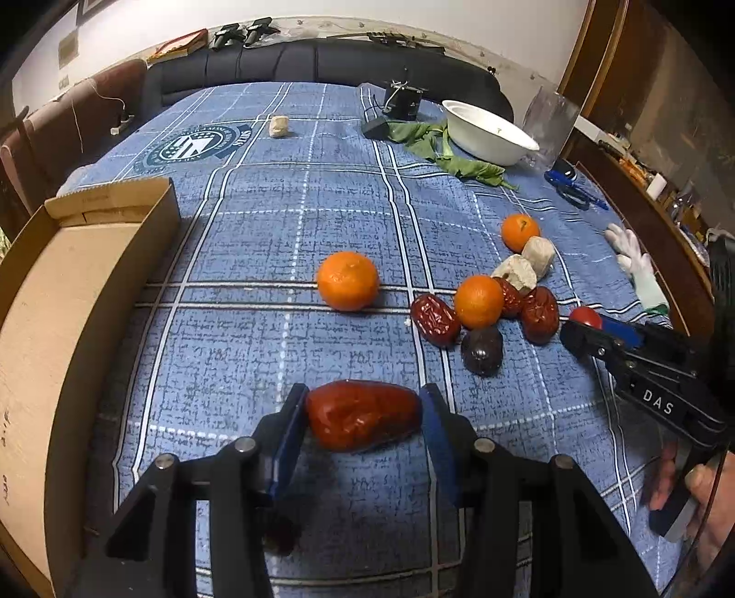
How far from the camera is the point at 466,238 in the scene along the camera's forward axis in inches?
8.05

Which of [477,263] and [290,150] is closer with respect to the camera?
[477,263]

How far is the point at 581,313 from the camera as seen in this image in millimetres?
159

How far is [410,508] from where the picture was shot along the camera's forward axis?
0.336ft

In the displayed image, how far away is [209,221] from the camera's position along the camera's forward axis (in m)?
0.176

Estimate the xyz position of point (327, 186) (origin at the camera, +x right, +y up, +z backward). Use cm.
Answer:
(-2.9, 10.7, -21.3)

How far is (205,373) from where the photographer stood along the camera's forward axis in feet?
0.396

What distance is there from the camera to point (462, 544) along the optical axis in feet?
0.307

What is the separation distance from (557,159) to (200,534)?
24.54 inches

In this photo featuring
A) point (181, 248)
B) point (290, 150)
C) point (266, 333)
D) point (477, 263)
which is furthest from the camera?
point (290, 150)

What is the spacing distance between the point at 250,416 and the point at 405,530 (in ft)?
0.281

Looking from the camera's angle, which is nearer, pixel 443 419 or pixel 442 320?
pixel 443 419

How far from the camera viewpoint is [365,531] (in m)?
0.094

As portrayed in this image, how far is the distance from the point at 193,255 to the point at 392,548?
19.7cm

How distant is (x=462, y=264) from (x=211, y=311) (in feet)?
0.538

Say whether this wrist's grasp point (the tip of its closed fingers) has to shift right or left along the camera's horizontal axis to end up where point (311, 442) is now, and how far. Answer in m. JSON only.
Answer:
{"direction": "left", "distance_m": 0.022}

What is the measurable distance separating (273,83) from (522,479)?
0.653 meters

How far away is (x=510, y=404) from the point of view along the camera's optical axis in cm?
13.6

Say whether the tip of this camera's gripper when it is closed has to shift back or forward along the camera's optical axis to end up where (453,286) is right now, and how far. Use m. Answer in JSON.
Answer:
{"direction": "forward", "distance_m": 0.044}

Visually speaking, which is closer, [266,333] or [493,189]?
[266,333]

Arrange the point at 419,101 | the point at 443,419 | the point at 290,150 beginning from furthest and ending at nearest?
the point at 419,101 > the point at 290,150 > the point at 443,419

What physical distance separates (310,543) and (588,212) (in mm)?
507

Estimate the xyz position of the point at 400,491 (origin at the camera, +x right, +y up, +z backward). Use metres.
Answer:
(0.017, -0.076, -0.106)

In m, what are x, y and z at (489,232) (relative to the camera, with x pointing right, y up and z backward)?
(0.109, 0.072, -0.217)

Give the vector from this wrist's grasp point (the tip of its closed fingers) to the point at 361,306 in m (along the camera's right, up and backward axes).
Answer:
(0.000, 0.040, -0.014)

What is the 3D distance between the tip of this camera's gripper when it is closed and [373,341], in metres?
0.027

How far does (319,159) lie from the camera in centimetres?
23.8
